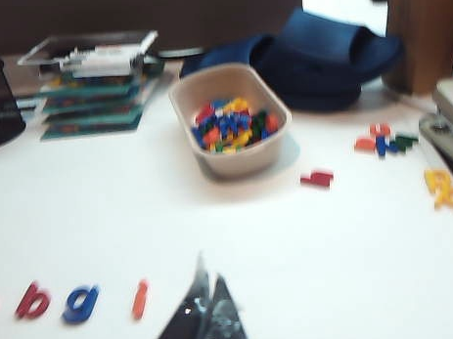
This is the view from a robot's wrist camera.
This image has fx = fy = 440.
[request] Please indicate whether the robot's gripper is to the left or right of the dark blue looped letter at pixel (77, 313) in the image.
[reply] right
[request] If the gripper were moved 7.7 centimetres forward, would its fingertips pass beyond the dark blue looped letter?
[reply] no
